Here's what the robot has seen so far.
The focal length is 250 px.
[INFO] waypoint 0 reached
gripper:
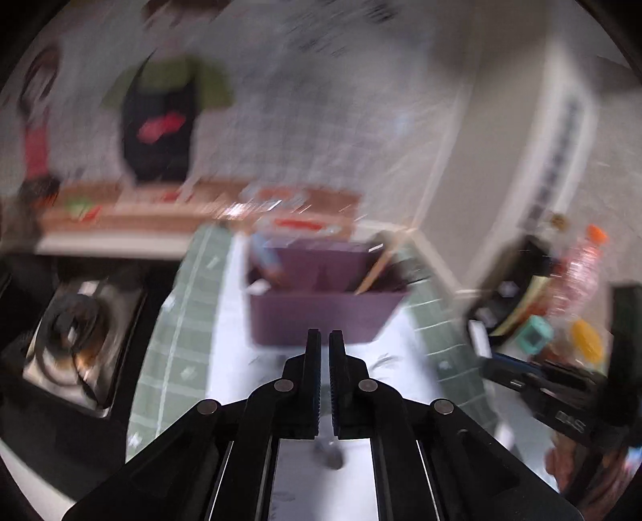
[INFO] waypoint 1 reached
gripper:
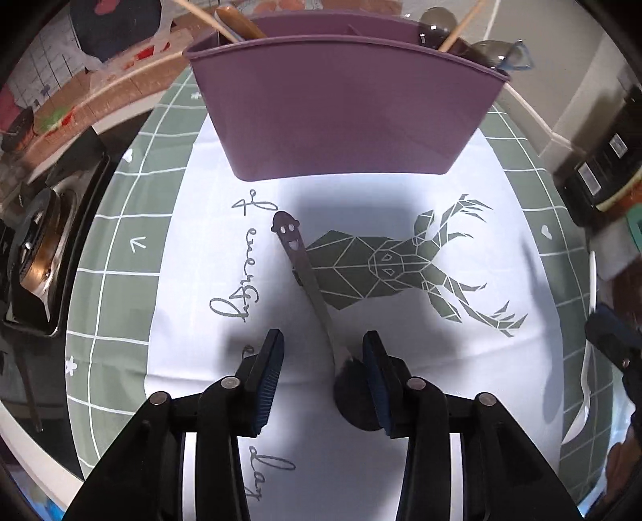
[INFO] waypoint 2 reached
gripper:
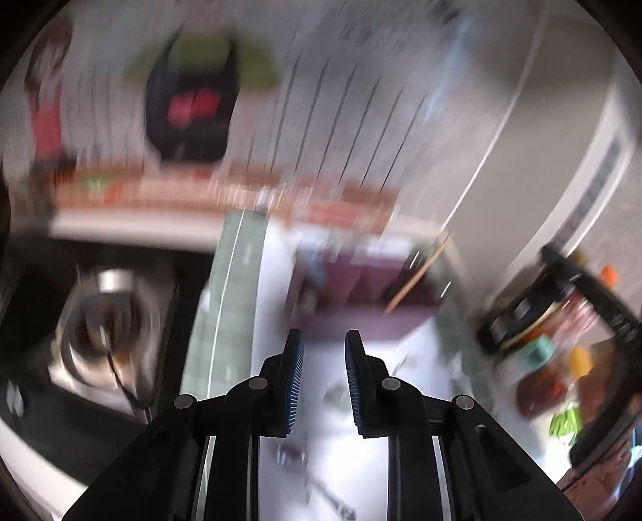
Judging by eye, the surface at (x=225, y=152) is 13.8 in from the camera.
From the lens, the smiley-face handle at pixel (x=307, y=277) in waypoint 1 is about 5.6 in away.
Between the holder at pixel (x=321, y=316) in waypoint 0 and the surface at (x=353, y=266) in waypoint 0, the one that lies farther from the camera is the surface at (x=353, y=266) in waypoint 0.
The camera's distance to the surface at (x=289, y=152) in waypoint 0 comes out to 15.2 in.
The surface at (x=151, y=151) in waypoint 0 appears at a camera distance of 12.6 in.
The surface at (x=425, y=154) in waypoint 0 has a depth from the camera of 16.6 in.
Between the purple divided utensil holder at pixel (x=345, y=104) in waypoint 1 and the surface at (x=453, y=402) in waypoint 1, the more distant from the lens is the purple divided utensil holder at pixel (x=345, y=104) in waypoint 1.
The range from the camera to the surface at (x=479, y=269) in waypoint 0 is 14.3 in.
